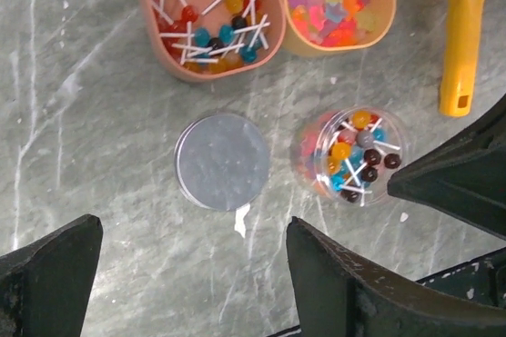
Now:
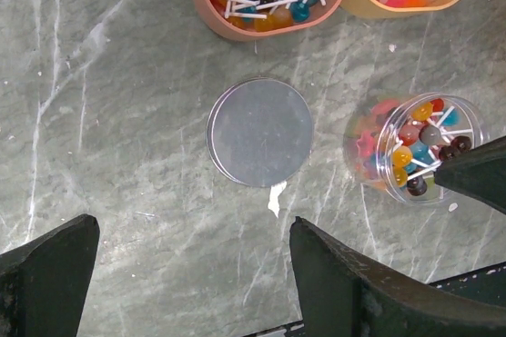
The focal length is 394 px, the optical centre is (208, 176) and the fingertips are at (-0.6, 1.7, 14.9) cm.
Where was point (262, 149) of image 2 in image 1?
[224, 176]
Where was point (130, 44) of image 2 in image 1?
[100, 91]
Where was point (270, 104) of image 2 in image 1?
[228, 135]
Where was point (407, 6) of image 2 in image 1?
[340, 45]
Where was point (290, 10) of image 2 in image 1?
[239, 54]
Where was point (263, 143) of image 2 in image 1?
[225, 170]
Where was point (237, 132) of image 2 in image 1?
[200, 162]
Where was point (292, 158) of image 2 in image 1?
[252, 182]
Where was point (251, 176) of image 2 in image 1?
[217, 201]
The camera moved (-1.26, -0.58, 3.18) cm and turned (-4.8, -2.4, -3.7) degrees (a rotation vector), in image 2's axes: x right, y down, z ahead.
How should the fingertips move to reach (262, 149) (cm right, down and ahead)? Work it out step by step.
Match in image 1: (224, 176)
Lens distortion: small
Corrected for the turn = (224, 176) rotated by (4.8, 2.4, 3.7) degrees = (242, 144)
Shift in x = 242 − 262 = -20 px
Pixels from centre = 242 − 208 = 34 px
Depth = (focal length × move right − pixels from centre × move ahead) ÷ shift = (394 × (-1.26) − 34 × 3.18) ÷ (-20) = (-496.44 − 108.12) ÷ (-20) = -604.56 ÷ (-20) = 30.2 cm
Right of the camera = (x − centre x) × depth ÷ focal length = (262 − 208) × 30.2 ÷ 394 = 4.1 cm
Down from the camera = (y − centre y) × depth ÷ focal length = (149 − 176) × 30.2 ÷ 394 = -2.1 cm
From the fingertips = (right, down, depth) − fingertips = (4.1, -2.1, 30.2) − (-0.6, 1.7, 14.9) = (4.7, -3.8, 15.3) cm
Would the fingertips close on that exact spot? no
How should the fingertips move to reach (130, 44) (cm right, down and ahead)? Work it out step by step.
Match in image 1: (100, 91)
Lens distortion: small
Corrected for the turn = (100, 91) rotated by (4.8, 2.4, 3.7) degrees = (122, 50)
Shift in x = 122 − 130 = -8 px, too small to triangulate
Depth ≈ 27.8 cm
Right of the camera = (x − centre x) × depth ÷ focal length = (130 − 208) × 27.8 ÷ 394 = -5.5 cm
Down from the camera = (y − centre y) × depth ÷ focal length = (44 − 176) × 27.8 ÷ 394 = -9.3 cm
From the fingertips = (right, down, depth) − fingertips = (-5.5, -9.3, 27.8) − (-0.6, 1.7, 14.9) = (-4.9, -11.0, 12.9) cm
Would the fingertips close on that exact spot? no
